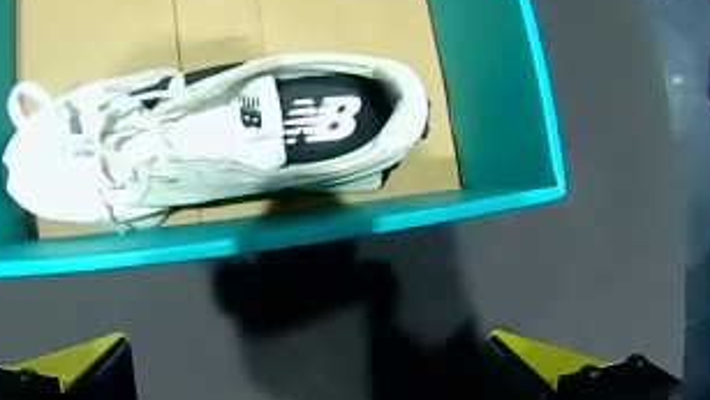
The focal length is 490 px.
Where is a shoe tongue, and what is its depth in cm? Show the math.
Location: (239, 130)
Edges: (167, 133), (282, 120)
Span in pixels = √((282 - 167)² + (133 - 120)²) = 116 px
True span ≈ 6.8 cm
Distance from the camera = focal length · true span / span in pixels = 490 · 6.8 / 116 = 28.7 cm
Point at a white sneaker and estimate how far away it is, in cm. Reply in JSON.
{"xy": [142, 144], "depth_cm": 27.6}
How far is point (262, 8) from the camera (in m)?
0.379
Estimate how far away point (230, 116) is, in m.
0.274
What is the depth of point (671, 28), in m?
1.224
